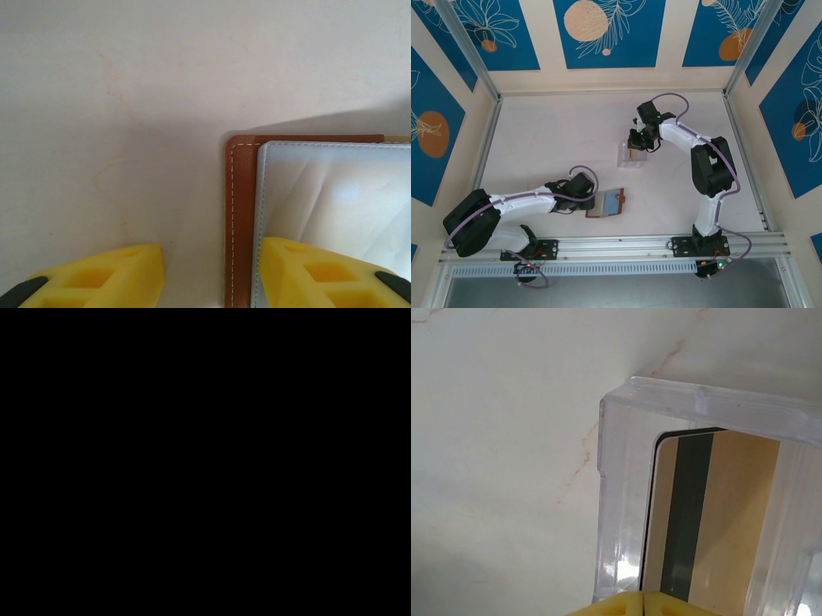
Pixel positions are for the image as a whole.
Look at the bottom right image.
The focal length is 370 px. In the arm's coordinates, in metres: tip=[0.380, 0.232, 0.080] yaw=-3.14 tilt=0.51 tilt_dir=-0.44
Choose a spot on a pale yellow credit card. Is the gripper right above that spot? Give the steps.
Pale yellow credit card: pixel (718, 513)
Spot straight below the gripper: (668, 581)
Offset right in the image ≈ 0.008 m
Offset up in the image ≈ 0.015 m
Image right, in the arm's axes = (cos(yaw), sin(yaw)) = (cos(-3.14), sin(-3.14)) = (-1.000, -0.002)
Image up, in the arm's axes = (-sin(yaw), cos(yaw)) = (0.002, -1.000)
Move = offset right · image right + offset up · image up = 0.008 · (-1.000, -0.002) + 0.015 · (0.002, -1.000) = (-0.008, -0.015) m
Goal = tip + move = (0.380, 0.232) + (-0.008, -0.015) = (0.372, 0.217) m
Length of the move = √((-0.008)² + (-0.015)²) = 0.017 m
Lined up (within 0.02 m)? 0.017 < 0.02, so yes
